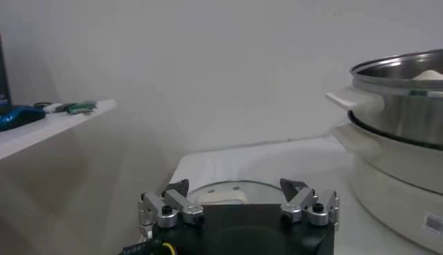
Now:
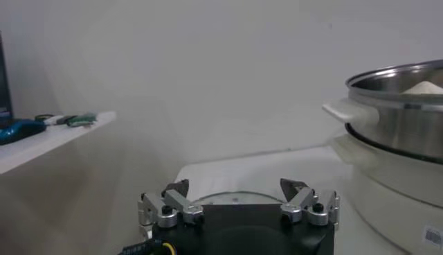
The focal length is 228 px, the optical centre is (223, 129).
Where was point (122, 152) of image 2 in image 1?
[123, 141]
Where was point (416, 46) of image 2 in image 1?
[421, 34]
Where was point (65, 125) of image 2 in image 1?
[65, 112]
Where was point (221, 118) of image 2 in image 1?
[222, 107]
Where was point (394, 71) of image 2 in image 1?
[399, 60]
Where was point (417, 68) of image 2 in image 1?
[422, 58]
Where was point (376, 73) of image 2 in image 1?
[381, 62]
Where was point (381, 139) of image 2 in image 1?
[385, 127]
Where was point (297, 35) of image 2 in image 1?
[301, 23]
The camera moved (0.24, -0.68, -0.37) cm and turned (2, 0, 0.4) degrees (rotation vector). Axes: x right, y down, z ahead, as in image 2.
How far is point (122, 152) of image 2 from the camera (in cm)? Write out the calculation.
In image 1: (123, 141)
Lens distortion: small
With the camera's turn undone = (123, 141) rotated by (-2, 0, -0.4) degrees = (123, 150)
Disparity in y = 150 − 152 = -2 px, too small to triangulate
Depth ≈ 70.6 cm
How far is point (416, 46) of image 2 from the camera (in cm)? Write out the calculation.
In image 1: (421, 34)
Lens distortion: small
With the camera's turn undone = (421, 34) rotated by (-2, 0, -0.4) degrees = (418, 42)
Disparity in y = 42 − 46 = -4 px, too small to triangulate
Depth ≈ 56.6 cm
